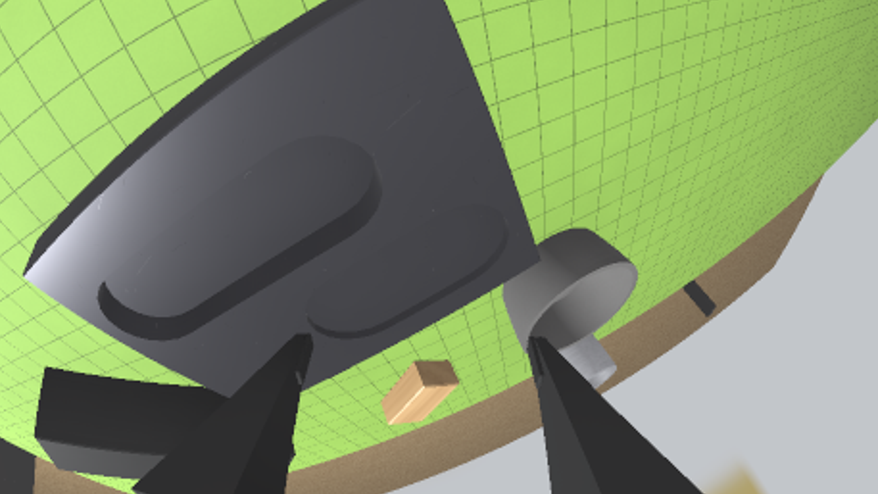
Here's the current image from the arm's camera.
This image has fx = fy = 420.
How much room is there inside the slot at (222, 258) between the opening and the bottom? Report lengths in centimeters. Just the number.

1.0

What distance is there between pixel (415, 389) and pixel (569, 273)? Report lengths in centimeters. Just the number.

9.5

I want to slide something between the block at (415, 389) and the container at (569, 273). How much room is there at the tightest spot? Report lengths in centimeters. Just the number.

4.1

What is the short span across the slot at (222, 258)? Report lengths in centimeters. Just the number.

3.4

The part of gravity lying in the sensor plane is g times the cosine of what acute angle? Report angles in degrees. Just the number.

40

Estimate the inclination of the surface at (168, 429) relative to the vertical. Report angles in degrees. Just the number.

0

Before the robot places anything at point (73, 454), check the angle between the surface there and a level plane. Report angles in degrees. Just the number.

1

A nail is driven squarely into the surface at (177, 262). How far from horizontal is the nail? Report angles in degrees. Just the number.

90

